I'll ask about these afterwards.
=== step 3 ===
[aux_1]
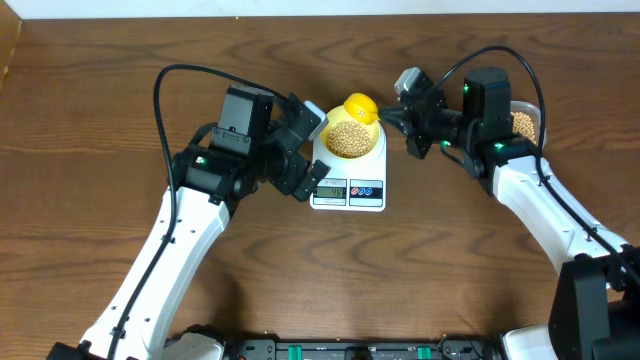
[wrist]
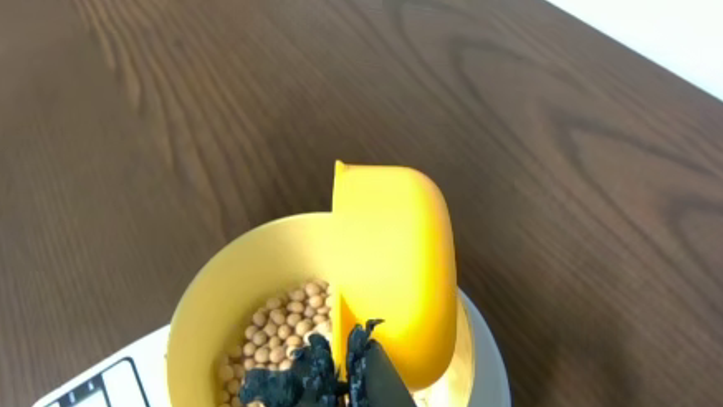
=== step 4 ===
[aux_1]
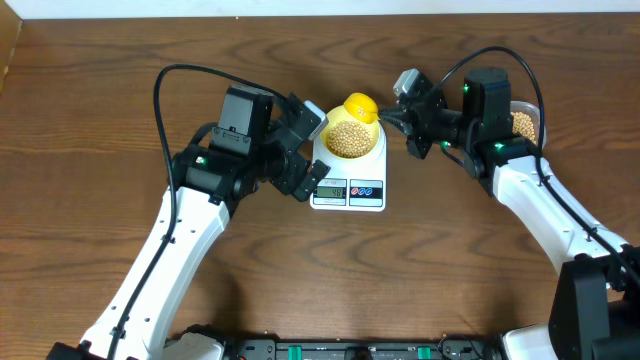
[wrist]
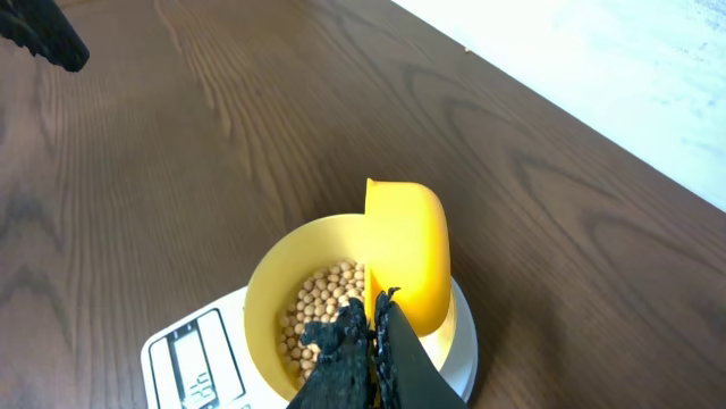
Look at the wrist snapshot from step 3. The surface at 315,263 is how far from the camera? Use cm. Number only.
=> 25.6
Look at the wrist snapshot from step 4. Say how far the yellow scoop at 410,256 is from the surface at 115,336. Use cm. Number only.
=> 27.4
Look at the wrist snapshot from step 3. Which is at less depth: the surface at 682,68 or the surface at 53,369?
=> surface at 53,369
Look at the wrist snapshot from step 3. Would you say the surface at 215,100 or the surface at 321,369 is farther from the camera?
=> surface at 215,100
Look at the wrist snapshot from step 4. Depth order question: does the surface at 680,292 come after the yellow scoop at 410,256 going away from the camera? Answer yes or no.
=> Yes.
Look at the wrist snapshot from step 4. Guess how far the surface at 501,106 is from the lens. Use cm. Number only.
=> 43.8
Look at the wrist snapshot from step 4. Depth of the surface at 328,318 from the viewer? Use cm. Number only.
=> 23.4
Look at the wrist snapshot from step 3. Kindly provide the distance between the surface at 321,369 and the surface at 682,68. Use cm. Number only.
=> 42.2
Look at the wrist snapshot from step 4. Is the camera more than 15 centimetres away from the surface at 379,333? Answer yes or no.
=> No.
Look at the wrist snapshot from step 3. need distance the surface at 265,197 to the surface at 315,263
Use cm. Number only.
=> 11.2
